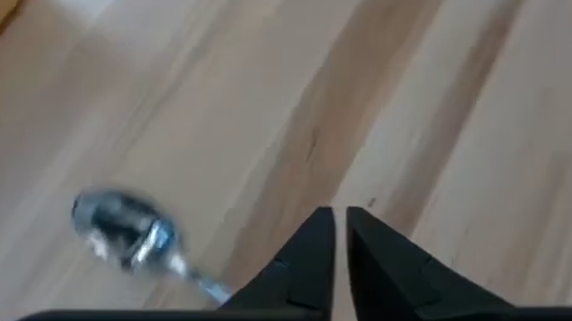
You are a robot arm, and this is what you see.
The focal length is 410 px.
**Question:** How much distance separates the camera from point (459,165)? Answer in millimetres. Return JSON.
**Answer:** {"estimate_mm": 216}

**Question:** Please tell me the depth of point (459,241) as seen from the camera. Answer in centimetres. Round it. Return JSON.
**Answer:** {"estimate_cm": 20}

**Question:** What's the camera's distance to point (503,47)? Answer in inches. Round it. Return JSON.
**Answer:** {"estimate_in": 9}

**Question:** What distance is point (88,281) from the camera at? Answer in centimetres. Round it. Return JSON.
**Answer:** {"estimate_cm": 21}

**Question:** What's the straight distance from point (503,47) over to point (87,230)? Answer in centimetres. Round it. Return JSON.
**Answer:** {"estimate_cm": 25}

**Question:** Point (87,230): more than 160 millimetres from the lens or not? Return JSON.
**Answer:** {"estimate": true}

